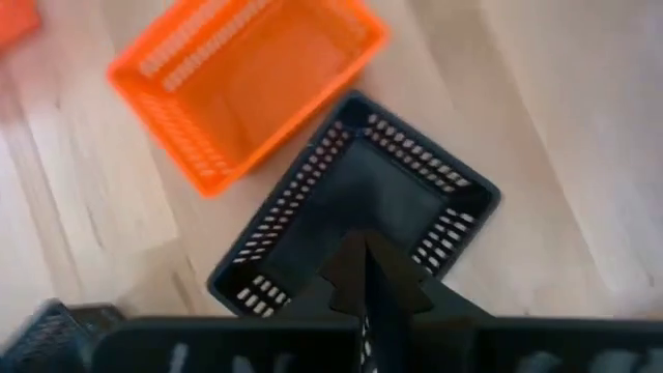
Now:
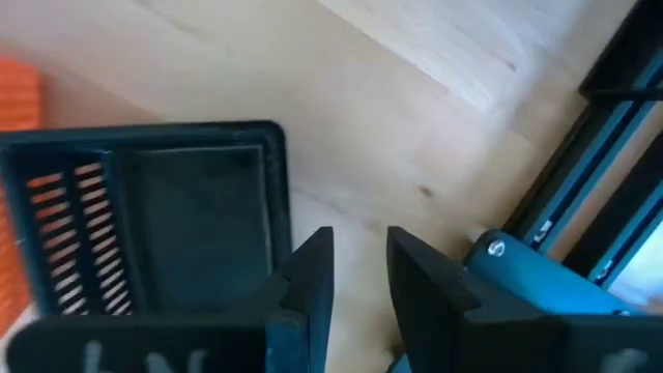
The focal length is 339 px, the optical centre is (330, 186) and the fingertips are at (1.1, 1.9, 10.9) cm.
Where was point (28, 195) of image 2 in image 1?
[330, 127]
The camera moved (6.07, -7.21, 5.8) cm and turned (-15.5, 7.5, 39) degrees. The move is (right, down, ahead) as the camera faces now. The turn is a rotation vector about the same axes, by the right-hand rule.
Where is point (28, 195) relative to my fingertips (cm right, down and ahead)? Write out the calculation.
Match in image 1: (330, 127)
Lens distortion: small
Corrected for the turn = (330, 127) rotated by (15.5, -7.5, -39) degrees = (213, 61)
Shift in x = 213 - 28 = 185 px
Pixels from centre = 213 - 330 = -117 px
Depth = (focal length · move right - pixels from centre · move ahead) / shift = (339 · 6.07 - (-117) · 5.8) / 185 = (2057.73 - (-678.6)) / 185 = 2736.33 / 185 = 14.8 cm
Right of the camera ≈ -13.4 cm
Down from the camera ≈ 0.4 cm
Offset = (right, down, depth) - fingertips = (-13.4, 0.4, 14.8) - (1.1, 1.9, 10.9) = (-14.5, -1.5, 3.9) cm
Would the fingertips close on that exact spot? no
